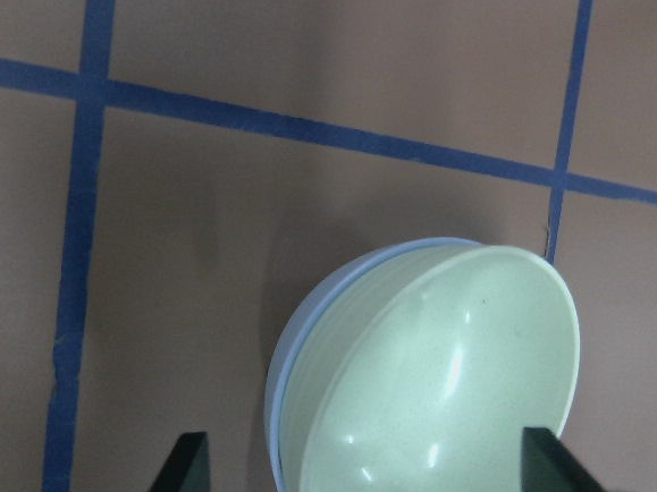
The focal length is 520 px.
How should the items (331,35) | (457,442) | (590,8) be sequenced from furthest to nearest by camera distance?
(590,8) > (457,442) > (331,35)

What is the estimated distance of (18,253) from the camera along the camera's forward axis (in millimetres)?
188

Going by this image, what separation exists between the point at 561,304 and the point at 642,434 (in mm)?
199

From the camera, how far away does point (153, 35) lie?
19.8 centimetres

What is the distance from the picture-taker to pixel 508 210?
0.279m

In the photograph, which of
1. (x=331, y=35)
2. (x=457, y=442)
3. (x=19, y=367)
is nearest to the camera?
(x=19, y=367)

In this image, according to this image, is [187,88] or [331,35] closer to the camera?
[187,88]

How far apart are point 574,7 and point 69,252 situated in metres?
0.278

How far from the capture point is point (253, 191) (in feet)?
0.721

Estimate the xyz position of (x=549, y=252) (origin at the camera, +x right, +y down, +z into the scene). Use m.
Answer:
(0.124, 0.004, 0.296)

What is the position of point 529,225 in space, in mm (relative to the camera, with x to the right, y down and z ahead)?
(109, -11, 286)

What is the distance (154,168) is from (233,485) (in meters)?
0.141

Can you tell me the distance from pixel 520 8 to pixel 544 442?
0.727ft

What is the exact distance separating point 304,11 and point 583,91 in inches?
6.60

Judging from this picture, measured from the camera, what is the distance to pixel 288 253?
0.752 feet

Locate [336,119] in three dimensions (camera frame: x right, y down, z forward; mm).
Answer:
(3, -56, 232)

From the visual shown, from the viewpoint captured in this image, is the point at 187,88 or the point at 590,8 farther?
the point at 590,8

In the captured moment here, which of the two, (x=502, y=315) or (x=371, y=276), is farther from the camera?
(x=502, y=315)

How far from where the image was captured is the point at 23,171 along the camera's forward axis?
0.608 feet

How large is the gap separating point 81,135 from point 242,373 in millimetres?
115

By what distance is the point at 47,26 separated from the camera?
0.183m

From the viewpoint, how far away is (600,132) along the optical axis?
0.988 ft

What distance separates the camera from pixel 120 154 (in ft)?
0.648
